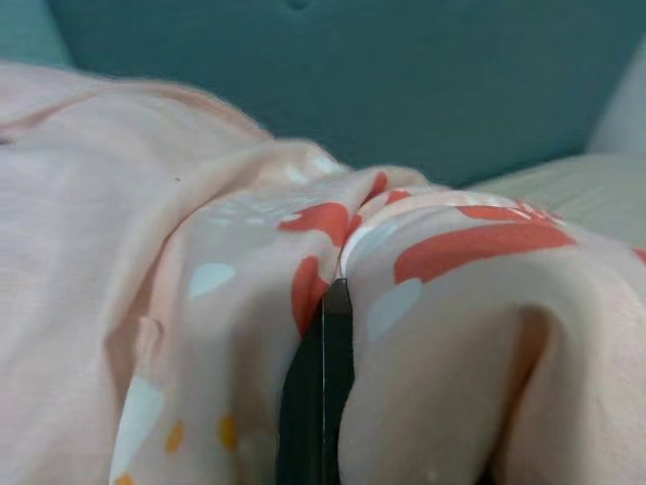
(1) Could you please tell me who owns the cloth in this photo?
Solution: I can't tell who owns the cloth from a photo.
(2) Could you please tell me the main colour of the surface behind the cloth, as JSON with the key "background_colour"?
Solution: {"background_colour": "teal"}
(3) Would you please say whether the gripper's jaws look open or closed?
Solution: The gripper's jaws look closed, with the dark tips together against the cloth.
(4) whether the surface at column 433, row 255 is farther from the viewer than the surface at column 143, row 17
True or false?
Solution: false
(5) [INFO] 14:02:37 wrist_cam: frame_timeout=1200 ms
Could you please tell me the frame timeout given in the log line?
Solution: 1200 ms
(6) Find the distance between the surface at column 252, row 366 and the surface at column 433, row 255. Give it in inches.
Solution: 1.5 inches
